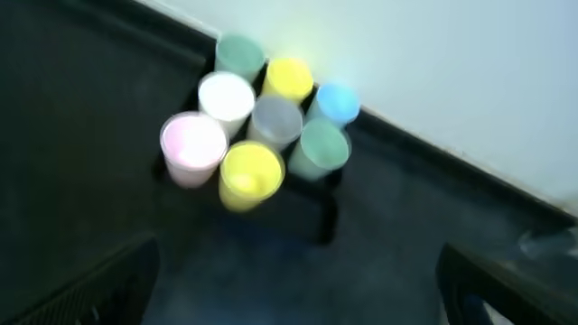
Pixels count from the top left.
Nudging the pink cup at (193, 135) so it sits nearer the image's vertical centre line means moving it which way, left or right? right
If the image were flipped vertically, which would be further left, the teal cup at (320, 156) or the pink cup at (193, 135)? the pink cup
